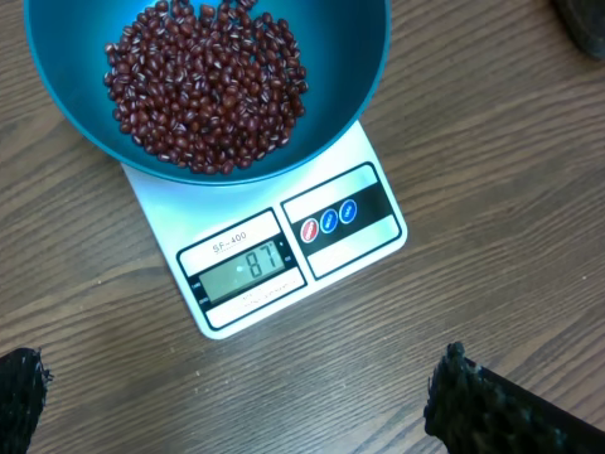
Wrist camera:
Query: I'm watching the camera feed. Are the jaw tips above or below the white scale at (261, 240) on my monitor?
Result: Below
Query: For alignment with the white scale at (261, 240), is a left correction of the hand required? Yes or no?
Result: No
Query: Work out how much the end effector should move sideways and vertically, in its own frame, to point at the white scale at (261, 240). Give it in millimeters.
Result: Right by 11 millimeters / down by 49 millimeters
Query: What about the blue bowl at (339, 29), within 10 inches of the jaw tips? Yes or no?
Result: Yes
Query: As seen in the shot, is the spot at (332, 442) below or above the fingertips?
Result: Below
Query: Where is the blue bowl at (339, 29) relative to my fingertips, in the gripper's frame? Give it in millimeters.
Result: Right by 54 millimeters / up by 72 millimeters / forward by 187 millimeters
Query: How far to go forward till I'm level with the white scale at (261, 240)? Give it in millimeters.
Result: 159 millimeters
